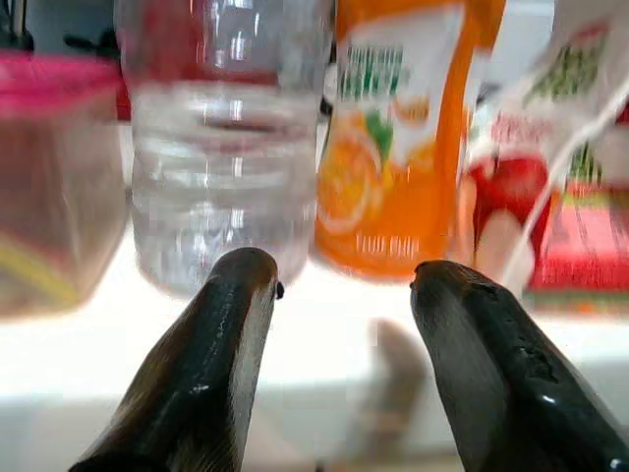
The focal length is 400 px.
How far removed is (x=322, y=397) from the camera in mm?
113

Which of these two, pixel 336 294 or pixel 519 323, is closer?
pixel 519 323

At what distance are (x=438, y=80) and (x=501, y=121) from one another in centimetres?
4.1

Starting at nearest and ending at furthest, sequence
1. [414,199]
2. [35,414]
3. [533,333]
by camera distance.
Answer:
[533,333]
[35,414]
[414,199]

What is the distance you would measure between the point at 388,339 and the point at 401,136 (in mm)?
68

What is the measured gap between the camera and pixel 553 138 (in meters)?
0.136

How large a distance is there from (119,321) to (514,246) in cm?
13.2

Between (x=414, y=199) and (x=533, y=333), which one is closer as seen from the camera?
(x=533, y=333)

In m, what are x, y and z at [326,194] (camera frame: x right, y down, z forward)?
(0.005, -0.013, 0.146)

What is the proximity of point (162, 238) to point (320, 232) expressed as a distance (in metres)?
0.056

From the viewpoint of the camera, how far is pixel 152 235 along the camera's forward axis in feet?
0.430

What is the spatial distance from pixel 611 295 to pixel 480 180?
0.057 m

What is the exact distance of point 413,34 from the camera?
120 mm

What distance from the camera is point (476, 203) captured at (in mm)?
146

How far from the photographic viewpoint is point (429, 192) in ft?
0.443

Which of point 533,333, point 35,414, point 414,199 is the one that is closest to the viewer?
point 533,333

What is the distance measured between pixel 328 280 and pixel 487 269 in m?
0.059

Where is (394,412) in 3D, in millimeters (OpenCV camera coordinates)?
(23, 52, 114)

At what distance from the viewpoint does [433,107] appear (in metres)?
0.127

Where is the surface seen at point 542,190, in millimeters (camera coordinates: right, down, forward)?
(75, -13, 131)

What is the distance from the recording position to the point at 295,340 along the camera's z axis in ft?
0.424

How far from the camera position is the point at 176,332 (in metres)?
0.064
